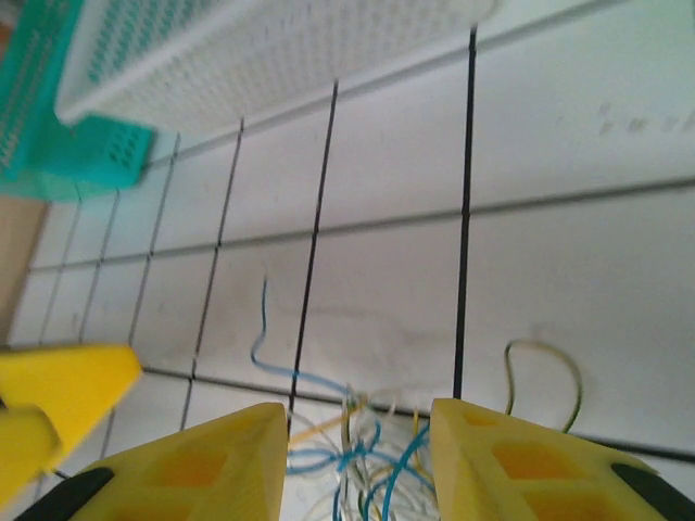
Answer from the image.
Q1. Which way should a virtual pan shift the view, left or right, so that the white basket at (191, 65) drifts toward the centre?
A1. Left.

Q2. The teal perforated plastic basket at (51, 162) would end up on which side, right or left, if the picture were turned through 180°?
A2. Right.

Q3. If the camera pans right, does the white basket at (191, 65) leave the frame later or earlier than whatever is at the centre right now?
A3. Earlier.

